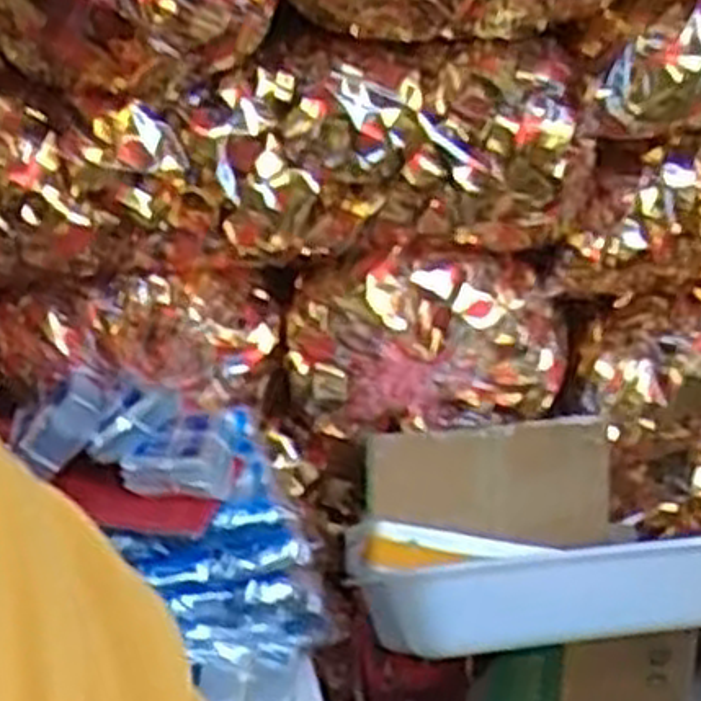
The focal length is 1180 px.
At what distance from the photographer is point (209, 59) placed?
1.089 m

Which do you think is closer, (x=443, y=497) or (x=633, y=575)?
(x=633, y=575)

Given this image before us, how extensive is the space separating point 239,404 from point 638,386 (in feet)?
1.397

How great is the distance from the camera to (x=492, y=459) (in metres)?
1.230

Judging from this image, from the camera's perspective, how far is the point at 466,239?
122.0cm

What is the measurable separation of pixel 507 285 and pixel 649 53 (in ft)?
0.898

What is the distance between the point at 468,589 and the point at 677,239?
48.0cm

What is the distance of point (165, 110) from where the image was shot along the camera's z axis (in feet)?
3.687

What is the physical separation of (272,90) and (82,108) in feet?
0.614

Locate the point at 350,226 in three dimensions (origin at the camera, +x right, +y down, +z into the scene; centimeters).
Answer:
(0.0, -12.3, 116.6)

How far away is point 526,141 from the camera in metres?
1.165

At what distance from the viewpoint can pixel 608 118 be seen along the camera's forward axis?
1162 millimetres

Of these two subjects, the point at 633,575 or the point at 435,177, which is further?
the point at 435,177

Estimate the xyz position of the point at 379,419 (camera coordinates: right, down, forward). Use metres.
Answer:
(0.030, 0.070, 1.211)

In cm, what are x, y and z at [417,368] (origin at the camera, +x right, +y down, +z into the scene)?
(6.8, 1.8, 119.6)

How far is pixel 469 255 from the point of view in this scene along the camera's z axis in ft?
4.084

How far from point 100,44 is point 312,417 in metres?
0.446

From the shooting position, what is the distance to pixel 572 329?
4.292 feet

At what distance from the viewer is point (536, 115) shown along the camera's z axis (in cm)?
116.5

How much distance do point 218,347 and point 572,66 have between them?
0.464 metres
